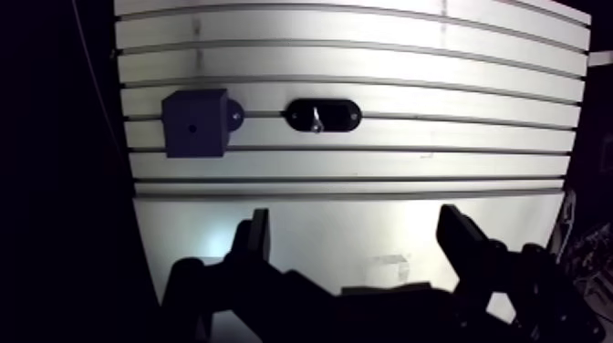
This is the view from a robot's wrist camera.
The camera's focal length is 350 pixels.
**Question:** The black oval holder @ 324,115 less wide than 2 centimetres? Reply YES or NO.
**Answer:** NO

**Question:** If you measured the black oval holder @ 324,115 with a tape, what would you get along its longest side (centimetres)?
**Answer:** 11.0 centimetres

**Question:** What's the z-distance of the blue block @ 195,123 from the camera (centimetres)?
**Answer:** 41.4 centimetres

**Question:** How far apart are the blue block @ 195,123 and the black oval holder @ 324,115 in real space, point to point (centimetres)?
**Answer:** 17.3 centimetres

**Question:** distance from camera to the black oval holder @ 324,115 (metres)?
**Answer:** 0.473 metres

